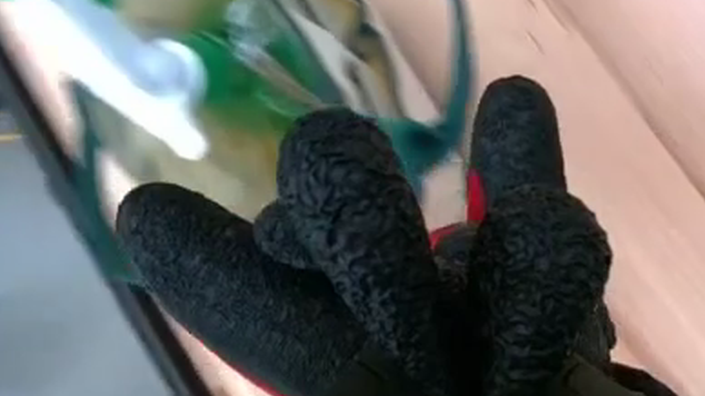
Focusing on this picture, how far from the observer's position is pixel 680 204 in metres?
0.288

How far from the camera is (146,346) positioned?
0.492m

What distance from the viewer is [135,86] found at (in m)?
0.238

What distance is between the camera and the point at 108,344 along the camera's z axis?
1938mm

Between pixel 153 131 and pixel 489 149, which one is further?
pixel 153 131

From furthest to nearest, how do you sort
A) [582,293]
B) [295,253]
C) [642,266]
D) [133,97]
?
[642,266], [133,97], [295,253], [582,293]

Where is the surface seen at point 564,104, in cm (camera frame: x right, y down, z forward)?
(11.5, -5.1, 31.2)

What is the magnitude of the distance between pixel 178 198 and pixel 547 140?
0.238 ft

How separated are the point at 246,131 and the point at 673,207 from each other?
0.703ft

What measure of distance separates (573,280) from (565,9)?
0.271 m

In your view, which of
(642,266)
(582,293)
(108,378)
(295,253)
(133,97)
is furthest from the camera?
(108,378)

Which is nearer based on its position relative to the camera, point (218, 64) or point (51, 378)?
point (218, 64)

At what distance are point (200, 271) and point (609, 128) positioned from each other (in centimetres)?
25.7

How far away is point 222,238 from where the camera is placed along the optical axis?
0.362 ft

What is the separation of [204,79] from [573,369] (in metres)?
0.210

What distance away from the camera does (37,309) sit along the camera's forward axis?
2.103 m

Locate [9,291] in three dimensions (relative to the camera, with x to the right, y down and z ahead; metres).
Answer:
(-1.219, 0.336, 2.176)

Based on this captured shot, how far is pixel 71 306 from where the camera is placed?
79.08 inches

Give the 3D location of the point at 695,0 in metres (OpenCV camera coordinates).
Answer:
(0.166, -0.096, 0.275)

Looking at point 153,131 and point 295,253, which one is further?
point 153,131

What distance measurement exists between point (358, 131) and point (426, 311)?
2.7 cm

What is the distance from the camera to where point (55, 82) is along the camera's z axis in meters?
0.531

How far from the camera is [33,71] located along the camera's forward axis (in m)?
0.543
